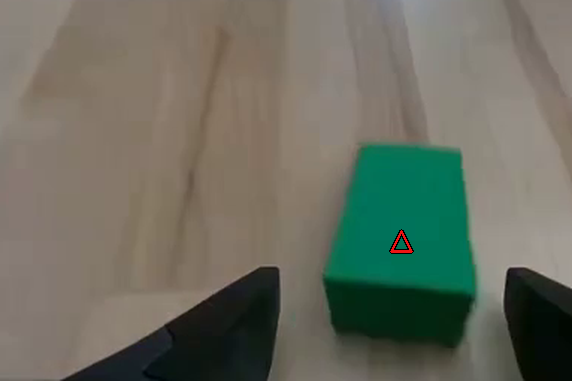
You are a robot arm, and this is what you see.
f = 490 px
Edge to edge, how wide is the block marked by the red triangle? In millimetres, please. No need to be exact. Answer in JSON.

{"estimate_mm": 29}

